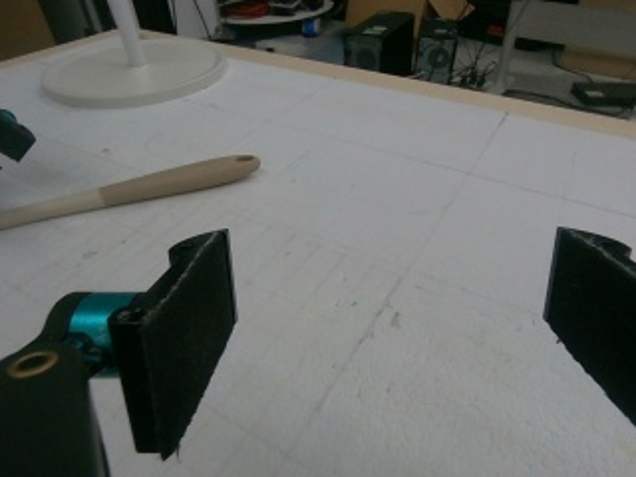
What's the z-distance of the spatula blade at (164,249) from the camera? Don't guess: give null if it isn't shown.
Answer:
null
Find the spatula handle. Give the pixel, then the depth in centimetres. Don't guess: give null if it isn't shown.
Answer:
(152,183), 32.7 cm
